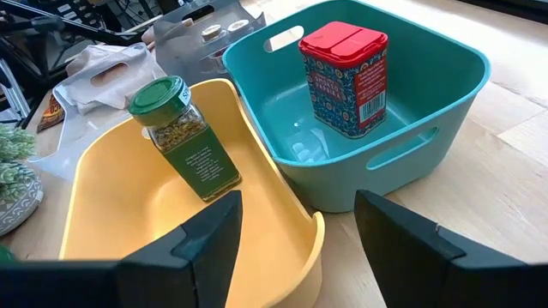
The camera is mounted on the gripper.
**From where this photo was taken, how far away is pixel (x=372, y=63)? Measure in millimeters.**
211 mm

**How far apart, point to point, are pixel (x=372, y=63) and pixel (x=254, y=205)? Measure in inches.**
6.0 in

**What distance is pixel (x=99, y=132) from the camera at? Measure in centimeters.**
43.3 cm

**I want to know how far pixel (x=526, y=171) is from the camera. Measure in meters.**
0.197 m

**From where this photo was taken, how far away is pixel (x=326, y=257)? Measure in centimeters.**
20.0 cm

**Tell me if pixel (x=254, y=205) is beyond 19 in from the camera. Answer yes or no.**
No

